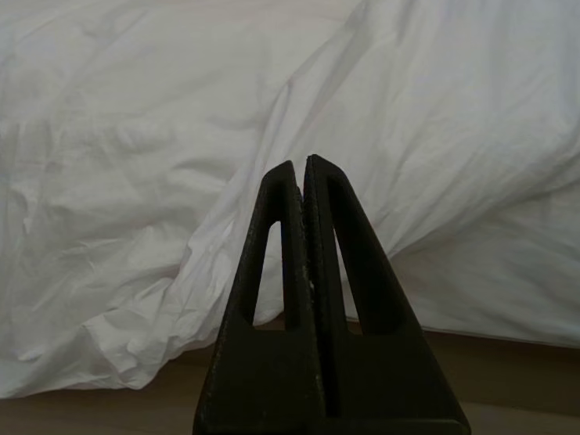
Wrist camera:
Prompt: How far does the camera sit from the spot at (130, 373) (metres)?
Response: 0.484

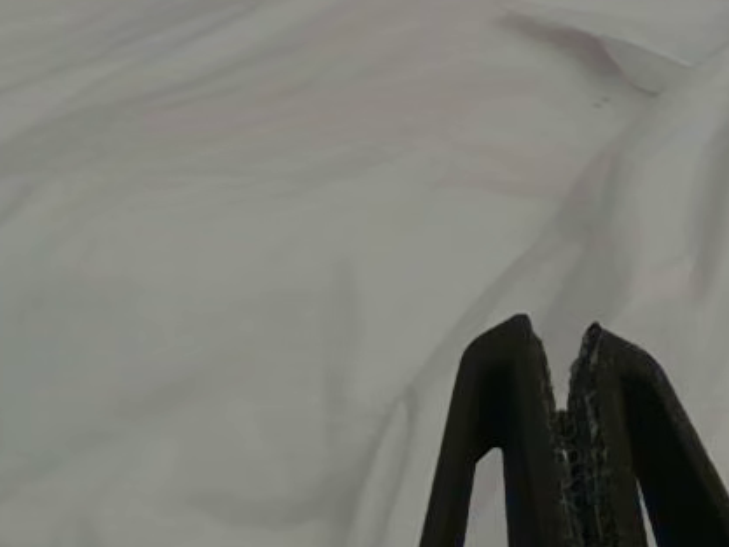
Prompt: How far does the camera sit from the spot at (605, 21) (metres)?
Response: 0.616

